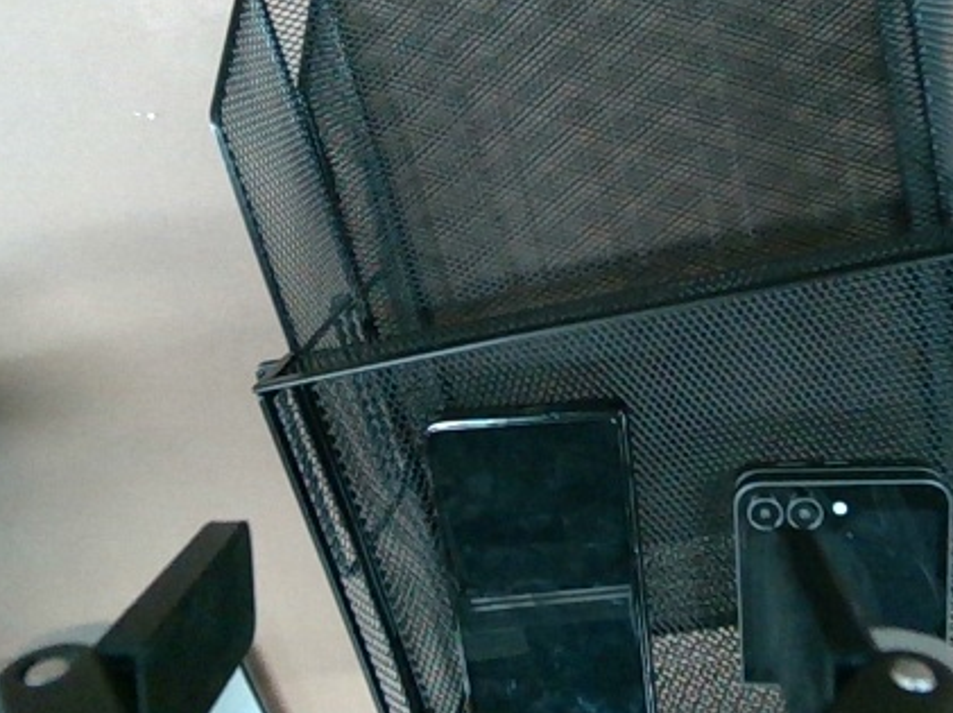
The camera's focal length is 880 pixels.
**Question:** Left of the end effector or right of it, where's the basket seen at x=616, y=136?
**Answer:** right

**Question:** Is the separation between the slab phone seen at x=537, y=589 and the tool tip below 10 cm? Yes or no?
**Answer:** no

**Question:** How far must you still advance to be level with the basket seen at x=616, y=136?
**Answer:** 25.1 cm

